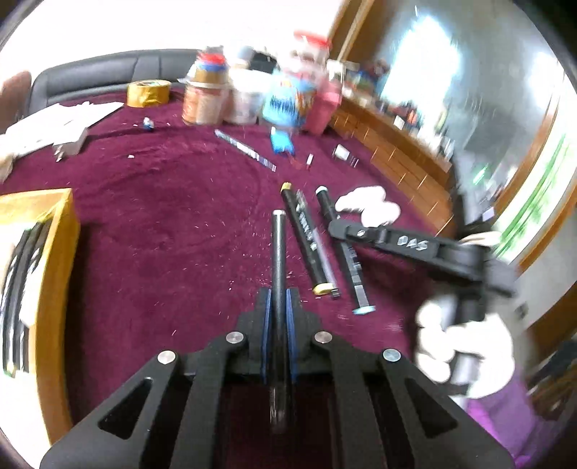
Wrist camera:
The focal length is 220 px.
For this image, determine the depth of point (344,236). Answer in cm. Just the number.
20.1

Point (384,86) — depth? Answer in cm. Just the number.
100.1

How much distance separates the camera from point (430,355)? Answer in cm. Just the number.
12.8

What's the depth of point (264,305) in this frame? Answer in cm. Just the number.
10.0

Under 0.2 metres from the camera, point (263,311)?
yes

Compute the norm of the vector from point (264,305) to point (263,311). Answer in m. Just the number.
0.005

